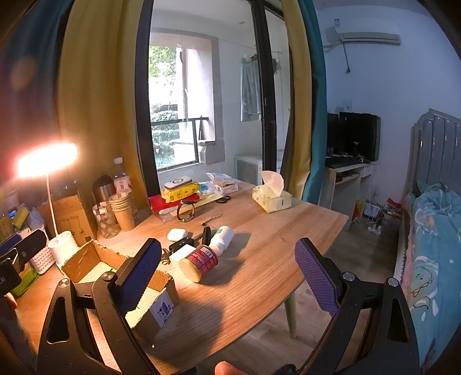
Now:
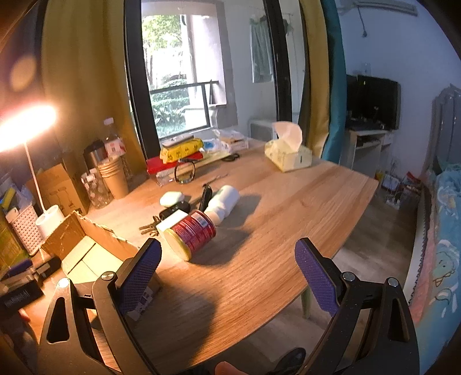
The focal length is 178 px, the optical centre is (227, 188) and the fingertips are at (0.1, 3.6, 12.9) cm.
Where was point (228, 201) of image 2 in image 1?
[226, 238]
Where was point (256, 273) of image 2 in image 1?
[248, 290]
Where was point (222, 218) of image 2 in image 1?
[221, 251]
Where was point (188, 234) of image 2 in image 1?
[199, 262]
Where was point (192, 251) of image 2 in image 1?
[202, 275]
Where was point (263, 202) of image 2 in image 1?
[251, 239]
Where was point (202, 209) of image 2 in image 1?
[205, 244]
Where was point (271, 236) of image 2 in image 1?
[258, 264]
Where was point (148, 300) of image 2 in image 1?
[170, 311]
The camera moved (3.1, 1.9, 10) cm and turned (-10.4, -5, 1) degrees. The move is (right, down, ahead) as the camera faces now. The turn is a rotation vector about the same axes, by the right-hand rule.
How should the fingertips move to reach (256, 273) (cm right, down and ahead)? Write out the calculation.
In image 1: (248, 290)
Lens distortion: too large to triangulate
Estimated depth ≈ 22.3 cm
Right of the camera ≈ 3.9 cm
Down from the camera ≈ 11.5 cm
Offset = (right, down, depth) − fingertips = (3.9, 11.5, 22.3) − (0.1, 3.6, 12.9) = (3.8, 7.9, 9.4) cm
Between the fingers? no
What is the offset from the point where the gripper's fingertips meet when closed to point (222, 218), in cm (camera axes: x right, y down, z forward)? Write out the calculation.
In image 1: (221, 251)
Lens distortion: small
Without the rotation = (221, 251) rotated by (10.4, 5, -1) degrees = (237, 216)
Shift in x = 237 − 222 = 15 px
Pixels from centre = 237 − 227 = 10 px
Depth = (focal length × move right − pixels from centre × move ahead) / shift = (178 × 3.1 − 10 × 10) / 15 = (551.8 − 100) / 15 = 451.8 / 15 = 30.1 cm
Right of the camera ≈ -1.0 cm
Down from the camera ≈ 5.0 cm
Offset = (right, down, depth) − fingertips = (-1.0, 5.0, 30.1) − (0.1, 3.6, 12.9) = (-1.1, 1.4, 17.2) cm
Between the fingers? no
